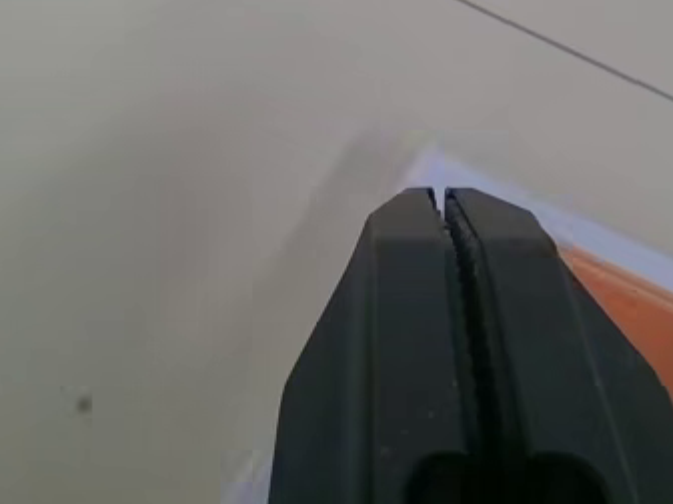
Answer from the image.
From this vantage point, how far off is the surface at [517, 313]? A rough figure will do.

67 millimeters

the depth at the surface at [155, 171]? A rough figure will do.

177 millimeters

how far apart the surface at [499, 75] and the surface at [337, 295]
A rough figure will do.

147 millimeters

Tell me the distance between the camera and the surface at [337, 295]. A rough figure will do.

74 millimeters

